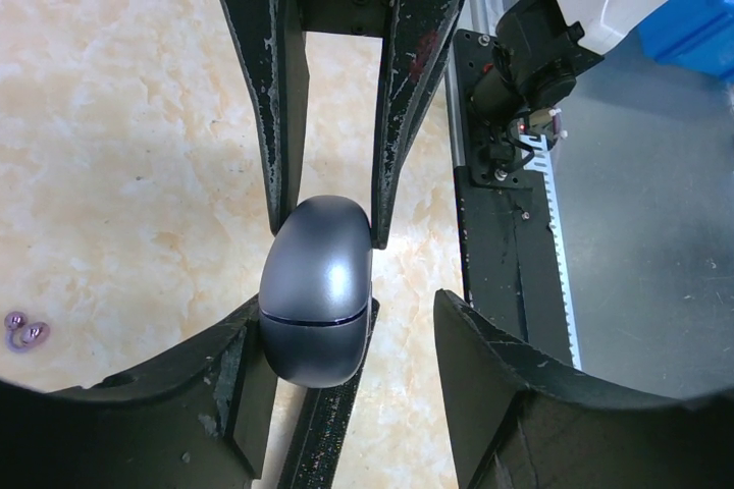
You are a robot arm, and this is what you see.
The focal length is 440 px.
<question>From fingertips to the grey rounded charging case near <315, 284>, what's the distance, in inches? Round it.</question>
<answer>2</answer>
